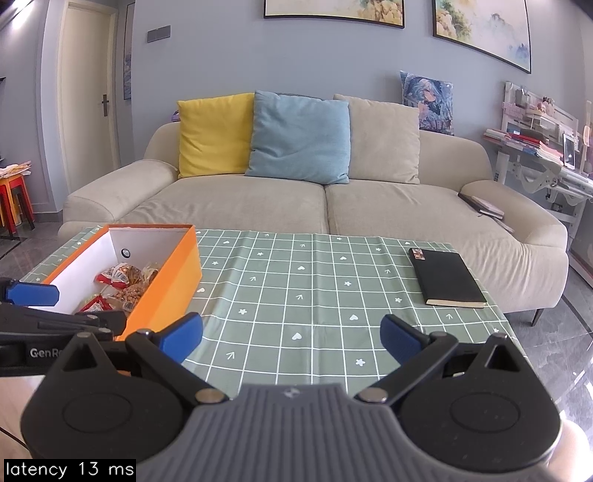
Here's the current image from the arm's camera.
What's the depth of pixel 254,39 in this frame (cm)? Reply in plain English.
Roughly 118.7 cm from the viewpoint.
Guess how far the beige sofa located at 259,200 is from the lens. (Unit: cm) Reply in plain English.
Estimated at 89.2 cm.
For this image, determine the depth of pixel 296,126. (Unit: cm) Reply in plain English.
Pixel 296,126 sits about 108.7 cm away.
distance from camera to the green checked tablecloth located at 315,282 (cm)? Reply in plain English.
Estimated at 54.0 cm.
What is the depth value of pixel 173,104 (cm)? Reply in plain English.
Pixel 173,104 sits about 137.6 cm away.
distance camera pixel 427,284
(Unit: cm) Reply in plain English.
Roughly 51.2 cm.
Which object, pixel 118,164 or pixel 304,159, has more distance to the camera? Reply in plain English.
Pixel 118,164 is further away.
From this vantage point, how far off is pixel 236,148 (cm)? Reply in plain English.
Approximately 117.8 cm.
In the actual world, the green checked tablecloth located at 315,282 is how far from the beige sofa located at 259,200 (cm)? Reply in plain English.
44.3 cm
